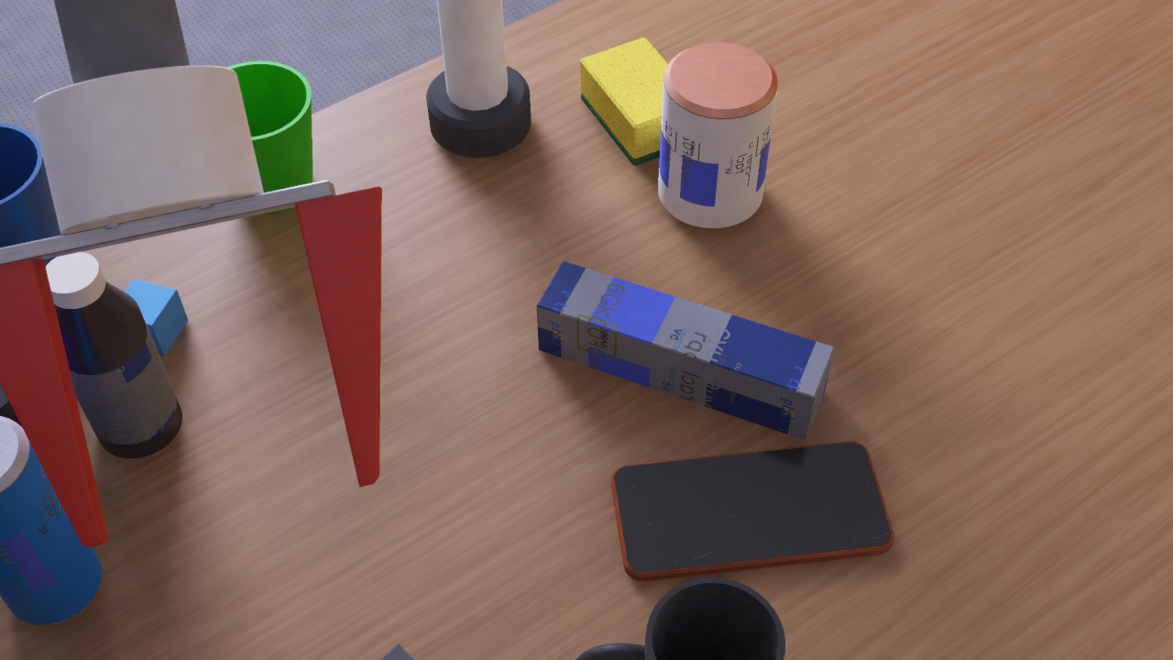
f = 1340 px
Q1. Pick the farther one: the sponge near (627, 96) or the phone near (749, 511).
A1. sponge

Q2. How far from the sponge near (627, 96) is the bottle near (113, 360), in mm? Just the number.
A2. 408

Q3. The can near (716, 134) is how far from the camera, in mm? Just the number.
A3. 860

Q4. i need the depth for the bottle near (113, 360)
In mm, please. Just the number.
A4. 748

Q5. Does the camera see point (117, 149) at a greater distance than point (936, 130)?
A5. No

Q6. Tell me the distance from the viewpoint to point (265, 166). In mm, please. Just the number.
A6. 901

